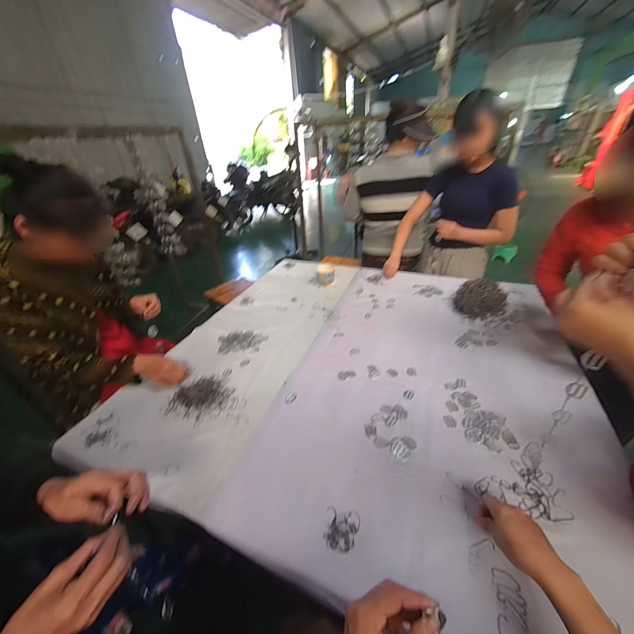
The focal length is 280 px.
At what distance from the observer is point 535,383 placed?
726 mm

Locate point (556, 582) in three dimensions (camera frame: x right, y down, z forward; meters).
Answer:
(0.292, 0.323, 0.336)

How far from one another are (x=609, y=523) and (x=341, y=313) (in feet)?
2.689

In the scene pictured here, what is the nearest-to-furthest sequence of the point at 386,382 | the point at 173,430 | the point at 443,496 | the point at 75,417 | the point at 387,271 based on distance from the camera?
1. the point at 443,496
2. the point at 173,430
3. the point at 386,382
4. the point at 75,417
5. the point at 387,271

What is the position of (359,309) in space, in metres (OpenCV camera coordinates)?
(0.171, -0.029, 1.110)

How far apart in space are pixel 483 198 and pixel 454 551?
4.208 ft

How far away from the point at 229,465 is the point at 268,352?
0.366 meters

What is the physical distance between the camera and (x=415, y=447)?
613mm

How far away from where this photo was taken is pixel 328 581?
43.8 centimetres

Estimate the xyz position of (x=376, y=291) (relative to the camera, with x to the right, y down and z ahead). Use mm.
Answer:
(267, -115, 1229)

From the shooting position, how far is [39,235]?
74.8 centimetres

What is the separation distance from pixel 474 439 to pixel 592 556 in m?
0.226

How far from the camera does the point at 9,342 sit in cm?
71.6

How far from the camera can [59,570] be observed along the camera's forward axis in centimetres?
30.9

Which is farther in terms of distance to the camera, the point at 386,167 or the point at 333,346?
the point at 386,167

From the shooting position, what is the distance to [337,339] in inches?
37.67

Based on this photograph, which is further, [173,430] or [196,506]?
[173,430]

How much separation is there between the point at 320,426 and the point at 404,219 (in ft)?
3.602

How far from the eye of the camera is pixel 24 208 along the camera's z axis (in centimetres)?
68.4

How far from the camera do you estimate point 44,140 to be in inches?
42.43

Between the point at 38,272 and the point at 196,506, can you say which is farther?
the point at 38,272

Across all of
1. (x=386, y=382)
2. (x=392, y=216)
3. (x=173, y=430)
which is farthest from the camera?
(x=392, y=216)

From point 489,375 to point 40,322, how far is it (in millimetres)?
1232
